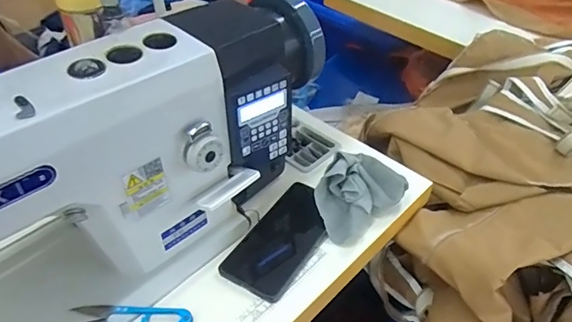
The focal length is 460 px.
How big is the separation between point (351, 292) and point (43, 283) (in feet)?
2.320

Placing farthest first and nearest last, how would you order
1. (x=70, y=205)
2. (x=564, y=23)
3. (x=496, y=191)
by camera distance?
(x=564, y=23), (x=496, y=191), (x=70, y=205)

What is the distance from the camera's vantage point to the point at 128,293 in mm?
491

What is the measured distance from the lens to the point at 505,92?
0.789 metres

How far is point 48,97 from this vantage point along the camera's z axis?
1.239 ft

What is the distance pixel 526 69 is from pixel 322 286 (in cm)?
57.8

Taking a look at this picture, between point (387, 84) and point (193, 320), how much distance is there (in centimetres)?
98.7

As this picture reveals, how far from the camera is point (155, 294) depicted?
19.29 inches

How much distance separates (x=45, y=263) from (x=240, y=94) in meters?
0.286

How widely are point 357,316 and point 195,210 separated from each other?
2.284 feet

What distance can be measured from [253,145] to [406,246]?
245 mm

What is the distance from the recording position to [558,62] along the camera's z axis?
0.789 m

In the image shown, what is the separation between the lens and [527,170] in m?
0.657

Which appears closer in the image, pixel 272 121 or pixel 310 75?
pixel 272 121

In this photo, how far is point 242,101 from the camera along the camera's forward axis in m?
0.469

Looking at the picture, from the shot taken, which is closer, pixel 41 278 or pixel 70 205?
pixel 70 205

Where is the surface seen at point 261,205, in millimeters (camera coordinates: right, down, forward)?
(-30, 57, 581)

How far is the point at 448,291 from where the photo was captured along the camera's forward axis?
629 mm

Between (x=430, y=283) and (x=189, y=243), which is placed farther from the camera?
(x=430, y=283)

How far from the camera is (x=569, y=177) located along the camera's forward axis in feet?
2.059

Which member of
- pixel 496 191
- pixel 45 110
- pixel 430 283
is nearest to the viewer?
pixel 45 110

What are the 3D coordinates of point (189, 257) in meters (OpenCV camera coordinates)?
(-0.107, 0.109, 0.523)

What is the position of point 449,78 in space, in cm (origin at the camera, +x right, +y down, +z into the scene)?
(31.7, -15.9, 87.2)
